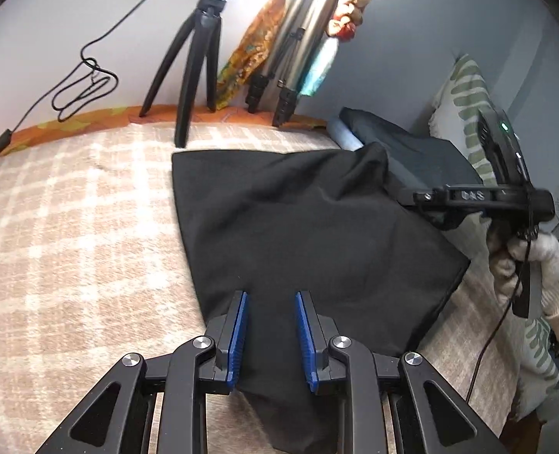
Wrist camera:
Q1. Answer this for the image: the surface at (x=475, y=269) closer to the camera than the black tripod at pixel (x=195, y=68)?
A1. No

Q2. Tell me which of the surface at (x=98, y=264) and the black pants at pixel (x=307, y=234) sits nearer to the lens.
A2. surface at (x=98, y=264)

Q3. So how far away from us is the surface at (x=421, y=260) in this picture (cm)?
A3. 17.8

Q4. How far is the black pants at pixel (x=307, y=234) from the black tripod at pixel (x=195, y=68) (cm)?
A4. 20.1

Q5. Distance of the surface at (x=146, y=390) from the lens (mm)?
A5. 56

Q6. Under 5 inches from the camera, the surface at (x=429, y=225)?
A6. No

